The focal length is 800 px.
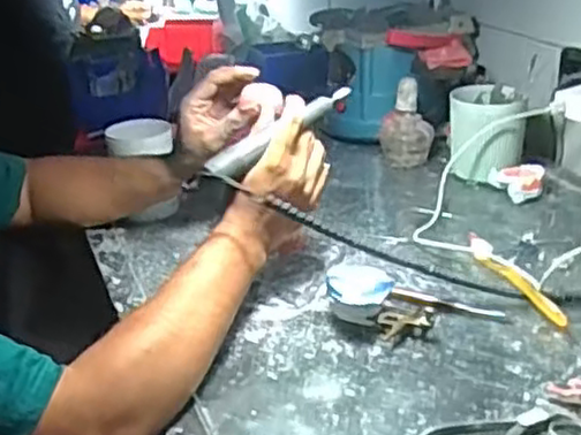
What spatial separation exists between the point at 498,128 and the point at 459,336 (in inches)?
14.44

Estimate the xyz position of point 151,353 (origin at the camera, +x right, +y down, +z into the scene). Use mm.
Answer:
(-106, 105, 615)

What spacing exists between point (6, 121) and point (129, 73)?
23.49 inches

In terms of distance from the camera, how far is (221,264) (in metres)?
0.707

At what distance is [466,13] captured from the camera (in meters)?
1.207

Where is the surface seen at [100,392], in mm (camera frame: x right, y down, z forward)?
(-138, 128, 584)

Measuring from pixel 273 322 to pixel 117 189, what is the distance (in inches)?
11.08

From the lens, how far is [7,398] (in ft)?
1.823

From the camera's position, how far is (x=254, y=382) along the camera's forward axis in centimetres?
67.7

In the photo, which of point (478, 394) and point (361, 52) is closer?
point (478, 394)

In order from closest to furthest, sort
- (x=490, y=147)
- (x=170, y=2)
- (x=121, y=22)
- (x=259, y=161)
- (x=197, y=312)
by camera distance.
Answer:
(x=197, y=312) → (x=259, y=161) → (x=490, y=147) → (x=121, y=22) → (x=170, y=2)

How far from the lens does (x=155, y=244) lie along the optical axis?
915 millimetres

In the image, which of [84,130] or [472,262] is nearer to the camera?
[472,262]

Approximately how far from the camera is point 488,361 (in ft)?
2.251

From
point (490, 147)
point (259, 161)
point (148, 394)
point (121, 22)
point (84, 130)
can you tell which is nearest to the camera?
point (148, 394)

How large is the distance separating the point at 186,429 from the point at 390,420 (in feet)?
0.521

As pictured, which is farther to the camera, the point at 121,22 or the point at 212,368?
the point at 121,22

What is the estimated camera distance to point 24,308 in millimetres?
2378

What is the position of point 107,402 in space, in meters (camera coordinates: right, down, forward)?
(-0.133, 0.134, 0.584)

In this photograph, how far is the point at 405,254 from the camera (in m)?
0.865

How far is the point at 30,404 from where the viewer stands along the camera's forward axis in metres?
0.564

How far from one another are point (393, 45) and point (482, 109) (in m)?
0.202

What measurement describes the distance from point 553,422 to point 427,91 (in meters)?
0.643
